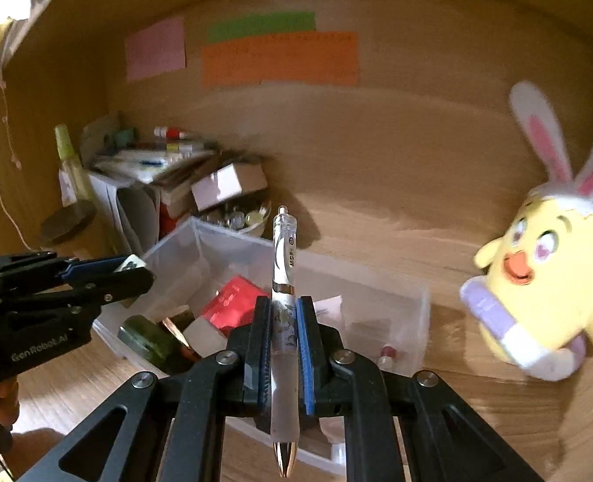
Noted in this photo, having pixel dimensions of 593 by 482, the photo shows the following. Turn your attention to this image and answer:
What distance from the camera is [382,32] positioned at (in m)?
0.21

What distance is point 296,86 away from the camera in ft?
0.91

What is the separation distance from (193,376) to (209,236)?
0.24 meters

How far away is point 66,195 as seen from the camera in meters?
0.28

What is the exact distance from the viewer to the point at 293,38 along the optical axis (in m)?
0.24

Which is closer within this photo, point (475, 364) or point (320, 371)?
point (320, 371)

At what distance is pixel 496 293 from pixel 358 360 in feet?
0.67

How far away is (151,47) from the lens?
0.30 metres

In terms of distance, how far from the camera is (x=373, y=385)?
0.07 meters

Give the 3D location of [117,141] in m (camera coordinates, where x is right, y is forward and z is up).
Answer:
(-0.316, 0.379, 0.177)

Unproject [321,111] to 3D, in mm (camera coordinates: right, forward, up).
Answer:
(30, 285, 148)

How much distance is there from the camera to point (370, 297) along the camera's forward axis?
0.24m

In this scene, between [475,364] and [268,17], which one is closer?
[475,364]

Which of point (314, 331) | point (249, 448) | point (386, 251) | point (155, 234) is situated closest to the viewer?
point (314, 331)

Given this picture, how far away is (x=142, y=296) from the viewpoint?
0.23 meters

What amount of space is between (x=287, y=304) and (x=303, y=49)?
0.27m

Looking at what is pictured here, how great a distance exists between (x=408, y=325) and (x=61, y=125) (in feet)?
1.50

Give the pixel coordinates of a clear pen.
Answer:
(284, 281)
